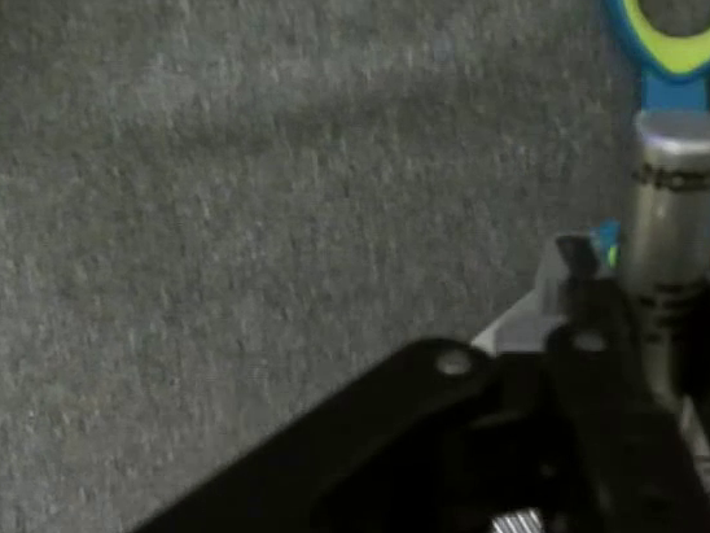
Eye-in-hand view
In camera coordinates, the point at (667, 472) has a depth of 92 mm.
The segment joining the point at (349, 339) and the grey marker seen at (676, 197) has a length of 135 mm.
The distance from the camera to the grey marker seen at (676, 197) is 140 mm.
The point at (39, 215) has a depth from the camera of 276 mm.
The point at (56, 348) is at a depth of 279 mm.
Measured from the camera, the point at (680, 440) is 97 mm away.
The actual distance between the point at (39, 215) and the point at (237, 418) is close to 79 mm.
